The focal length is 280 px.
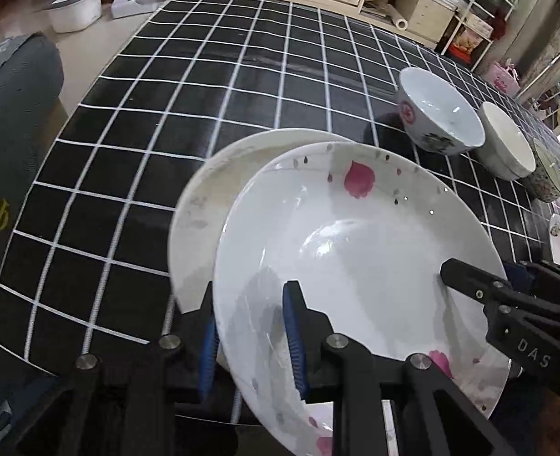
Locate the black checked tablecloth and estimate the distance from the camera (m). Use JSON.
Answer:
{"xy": [203, 81], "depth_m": 0.243}

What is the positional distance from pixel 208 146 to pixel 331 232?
0.122 metres

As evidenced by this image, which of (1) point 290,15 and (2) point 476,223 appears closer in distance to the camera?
(2) point 476,223

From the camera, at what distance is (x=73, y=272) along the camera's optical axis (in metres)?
0.150

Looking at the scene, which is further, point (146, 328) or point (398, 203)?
point (398, 203)

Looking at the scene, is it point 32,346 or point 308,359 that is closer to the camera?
point 308,359

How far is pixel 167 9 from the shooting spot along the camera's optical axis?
0.303 m

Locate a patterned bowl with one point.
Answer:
(547,176)

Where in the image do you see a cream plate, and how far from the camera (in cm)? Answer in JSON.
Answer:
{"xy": [203, 200], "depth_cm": 17.0}

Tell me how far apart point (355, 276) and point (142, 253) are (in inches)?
5.31

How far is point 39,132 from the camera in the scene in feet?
1.144

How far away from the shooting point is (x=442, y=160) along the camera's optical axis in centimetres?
27.2

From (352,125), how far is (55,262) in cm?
28.5

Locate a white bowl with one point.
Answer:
(507, 140)

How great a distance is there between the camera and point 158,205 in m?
0.184

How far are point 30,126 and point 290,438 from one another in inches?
21.97

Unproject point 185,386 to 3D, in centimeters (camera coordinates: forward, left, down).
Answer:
(6.2, 2.4, 4.2)

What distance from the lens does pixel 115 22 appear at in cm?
93.5

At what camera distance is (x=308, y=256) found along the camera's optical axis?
0.148 metres

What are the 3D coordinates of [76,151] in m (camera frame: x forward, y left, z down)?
(0.184, 0.172, -0.064)

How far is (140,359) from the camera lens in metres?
0.064
